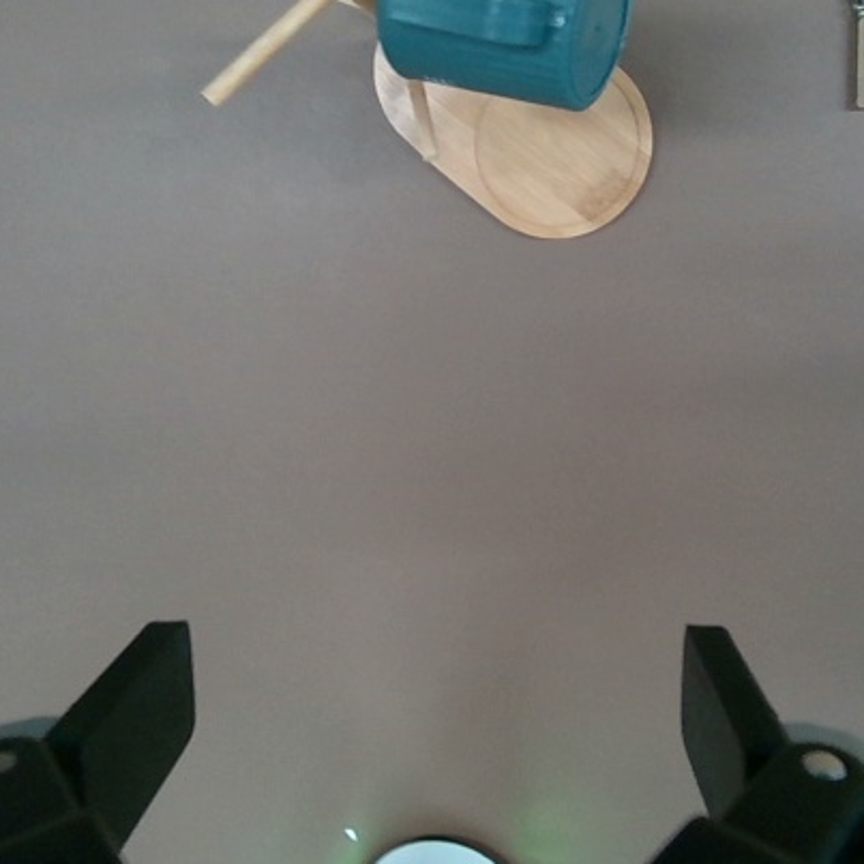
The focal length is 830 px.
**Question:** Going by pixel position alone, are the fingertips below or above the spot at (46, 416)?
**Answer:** Below

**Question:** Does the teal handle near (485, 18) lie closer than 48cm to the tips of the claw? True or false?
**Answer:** True

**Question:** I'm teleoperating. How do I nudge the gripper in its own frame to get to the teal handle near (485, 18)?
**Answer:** 0.8cm right, 19.0cm up, 20.2cm forward

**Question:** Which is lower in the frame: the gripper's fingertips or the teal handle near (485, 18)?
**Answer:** The gripper's fingertips

